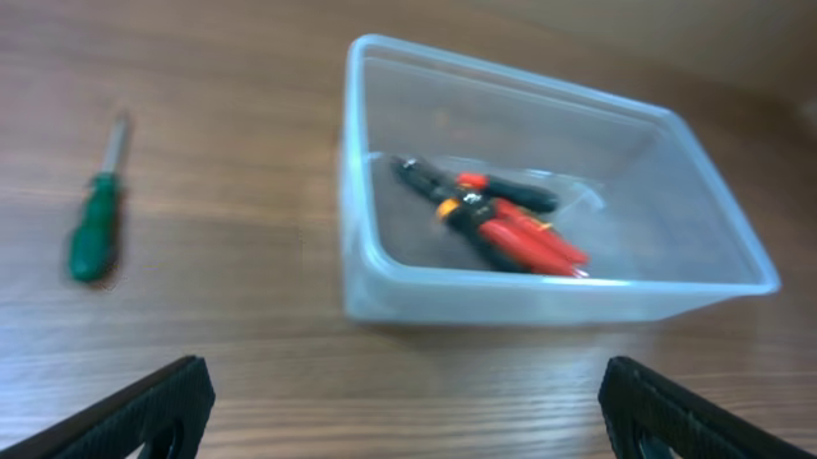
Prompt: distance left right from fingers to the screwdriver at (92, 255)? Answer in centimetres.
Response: Close to 17.5 centimetres left.

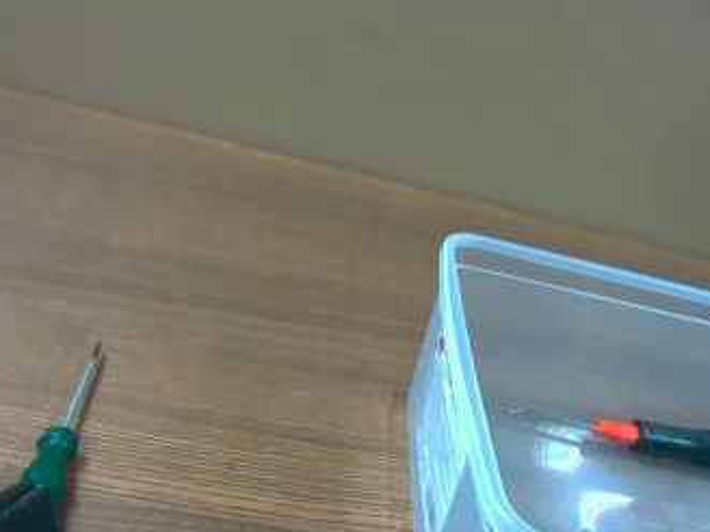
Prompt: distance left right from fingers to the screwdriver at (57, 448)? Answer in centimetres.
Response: Close to 13.3 centimetres left.

